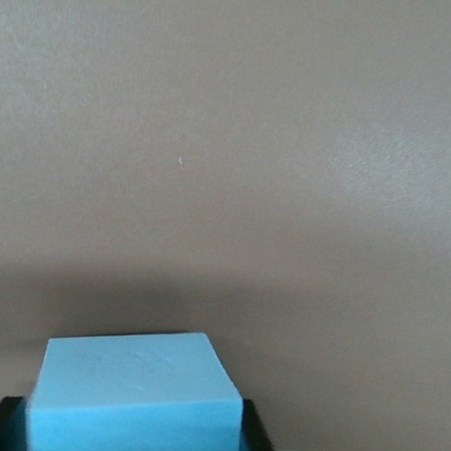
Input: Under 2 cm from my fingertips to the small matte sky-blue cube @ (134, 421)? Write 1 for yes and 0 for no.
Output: 0
